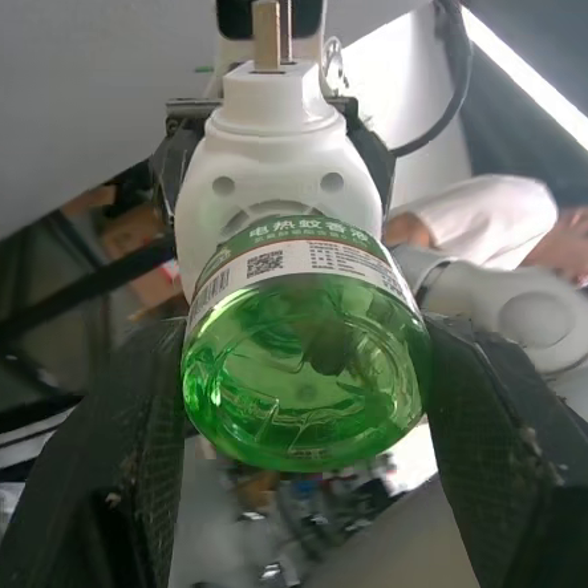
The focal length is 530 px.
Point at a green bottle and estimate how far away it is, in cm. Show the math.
Pixel: (307, 352)
Edge pixels: (306, 217), (306, 470)
Size in pixels = 470 - 217 = 253 px
Real size ≈ 4.5 cm
Distance from the camera = focal length * real size / size in pixels = 530 * 4.5 / 253 = 9.4 cm
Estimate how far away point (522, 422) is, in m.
0.064
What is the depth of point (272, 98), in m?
0.118
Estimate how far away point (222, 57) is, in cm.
21.7
